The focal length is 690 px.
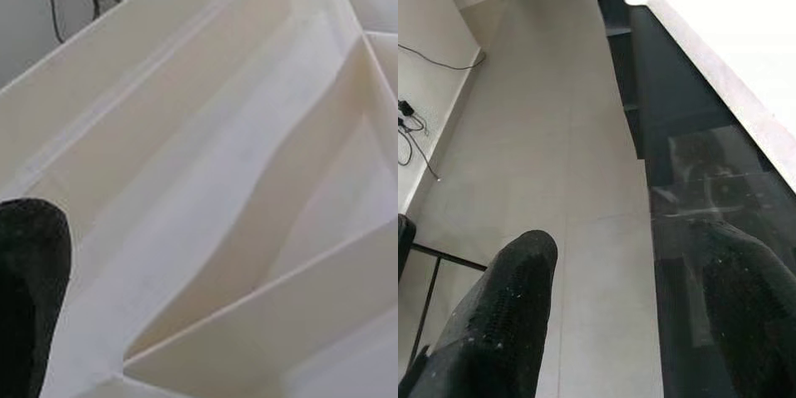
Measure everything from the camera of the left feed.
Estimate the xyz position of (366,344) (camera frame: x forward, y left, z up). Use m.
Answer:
(0.153, -0.037, -0.032)

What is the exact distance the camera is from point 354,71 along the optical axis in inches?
8.17

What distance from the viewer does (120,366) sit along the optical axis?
0.452 feet

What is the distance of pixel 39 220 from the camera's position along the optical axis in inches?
3.76

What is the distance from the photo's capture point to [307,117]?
0.634 feet

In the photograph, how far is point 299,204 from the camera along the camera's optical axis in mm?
190

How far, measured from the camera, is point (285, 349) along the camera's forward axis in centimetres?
15.0

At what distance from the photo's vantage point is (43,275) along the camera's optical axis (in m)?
0.092

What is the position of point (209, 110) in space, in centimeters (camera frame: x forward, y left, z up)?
(24.8, -0.4, 3.2)

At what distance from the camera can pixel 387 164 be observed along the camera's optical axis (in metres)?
0.196

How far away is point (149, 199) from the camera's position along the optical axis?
0.696 ft

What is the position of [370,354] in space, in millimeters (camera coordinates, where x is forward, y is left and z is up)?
(151, -37, -34)
